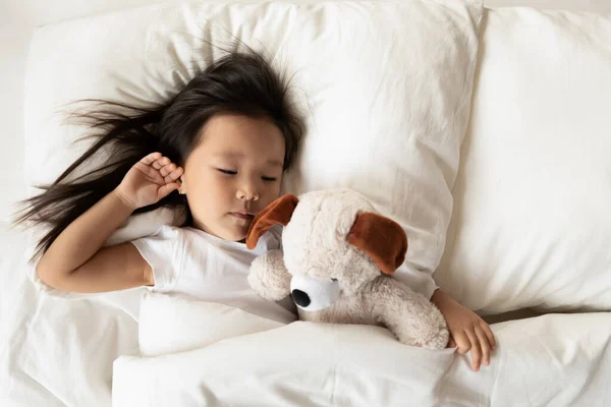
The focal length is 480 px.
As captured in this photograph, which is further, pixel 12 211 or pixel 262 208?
pixel 12 211

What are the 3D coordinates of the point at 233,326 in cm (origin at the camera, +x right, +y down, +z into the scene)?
(-12, 21, 82)

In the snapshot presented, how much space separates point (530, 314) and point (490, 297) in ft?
0.62

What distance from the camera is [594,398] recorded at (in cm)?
82

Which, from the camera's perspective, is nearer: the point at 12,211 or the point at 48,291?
the point at 48,291

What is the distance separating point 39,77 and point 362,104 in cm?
64

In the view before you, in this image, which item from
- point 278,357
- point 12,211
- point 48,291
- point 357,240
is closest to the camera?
point 357,240

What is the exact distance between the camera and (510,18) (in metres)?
0.91

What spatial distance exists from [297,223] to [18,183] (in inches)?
30.9

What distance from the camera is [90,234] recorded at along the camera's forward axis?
2.80ft

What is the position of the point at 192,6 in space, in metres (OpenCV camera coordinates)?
(-0.23, -0.40, 0.97)

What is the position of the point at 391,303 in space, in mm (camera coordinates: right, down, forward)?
(138, 160, 765)

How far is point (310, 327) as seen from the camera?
76cm

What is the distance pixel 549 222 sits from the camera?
84cm

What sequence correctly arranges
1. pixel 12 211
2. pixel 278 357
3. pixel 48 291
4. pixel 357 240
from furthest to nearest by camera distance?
1. pixel 12 211
2. pixel 48 291
3. pixel 278 357
4. pixel 357 240

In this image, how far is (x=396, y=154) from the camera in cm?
83

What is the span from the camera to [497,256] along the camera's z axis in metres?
0.88

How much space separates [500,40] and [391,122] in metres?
0.27

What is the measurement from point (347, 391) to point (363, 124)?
44 cm

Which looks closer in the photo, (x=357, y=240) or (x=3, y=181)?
(x=357, y=240)

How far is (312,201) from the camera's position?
680 mm

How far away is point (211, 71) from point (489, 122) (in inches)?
21.2

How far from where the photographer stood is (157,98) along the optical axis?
38.0 inches
